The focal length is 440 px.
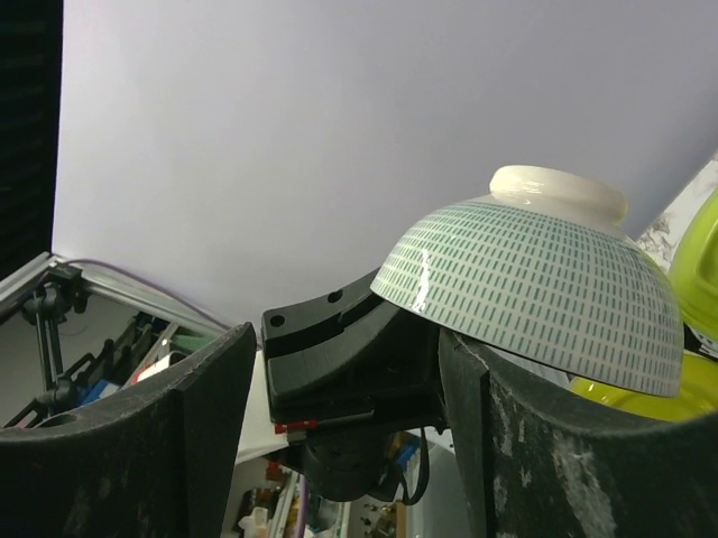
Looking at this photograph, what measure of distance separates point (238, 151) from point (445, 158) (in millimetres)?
329

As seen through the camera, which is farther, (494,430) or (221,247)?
(221,247)

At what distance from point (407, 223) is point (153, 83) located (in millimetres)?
451

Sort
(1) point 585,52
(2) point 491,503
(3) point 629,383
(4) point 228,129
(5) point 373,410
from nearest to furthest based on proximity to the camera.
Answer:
1. (2) point 491,503
2. (3) point 629,383
3. (5) point 373,410
4. (1) point 585,52
5. (4) point 228,129

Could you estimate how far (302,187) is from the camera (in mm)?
726

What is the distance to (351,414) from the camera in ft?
0.687

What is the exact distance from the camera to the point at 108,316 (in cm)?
240.9

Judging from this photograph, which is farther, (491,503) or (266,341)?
(266,341)

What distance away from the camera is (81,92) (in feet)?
2.232

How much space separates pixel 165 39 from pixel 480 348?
698mm

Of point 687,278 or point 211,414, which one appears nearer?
point 211,414

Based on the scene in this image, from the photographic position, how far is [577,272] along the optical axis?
122 mm

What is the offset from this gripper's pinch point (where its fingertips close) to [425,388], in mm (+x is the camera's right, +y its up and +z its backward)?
(37, -39, -71)

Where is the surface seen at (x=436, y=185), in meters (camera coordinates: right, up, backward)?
(0.118, 0.138, -0.700)

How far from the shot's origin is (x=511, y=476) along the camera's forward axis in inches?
2.97

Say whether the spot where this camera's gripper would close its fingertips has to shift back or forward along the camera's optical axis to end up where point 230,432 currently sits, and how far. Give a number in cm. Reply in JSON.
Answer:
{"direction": "back", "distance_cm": 2.9}

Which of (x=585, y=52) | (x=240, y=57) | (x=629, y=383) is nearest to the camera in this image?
(x=629, y=383)

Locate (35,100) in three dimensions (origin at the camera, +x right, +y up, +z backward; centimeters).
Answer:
(-176.7, 92.9, -234.5)

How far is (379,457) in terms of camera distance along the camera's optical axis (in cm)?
26.6

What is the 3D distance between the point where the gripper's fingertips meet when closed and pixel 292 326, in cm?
8.0

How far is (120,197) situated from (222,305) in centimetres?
27.0

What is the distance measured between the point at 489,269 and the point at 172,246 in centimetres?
79.3

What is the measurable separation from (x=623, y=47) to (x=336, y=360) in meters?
0.614

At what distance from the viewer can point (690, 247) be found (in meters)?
0.213

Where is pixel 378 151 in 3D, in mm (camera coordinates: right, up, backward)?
(25, 187, -682)

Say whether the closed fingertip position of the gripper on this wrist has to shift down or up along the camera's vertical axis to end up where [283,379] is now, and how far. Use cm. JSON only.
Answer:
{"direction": "down", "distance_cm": 3.0}

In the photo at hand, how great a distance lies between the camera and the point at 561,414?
0.228 feet
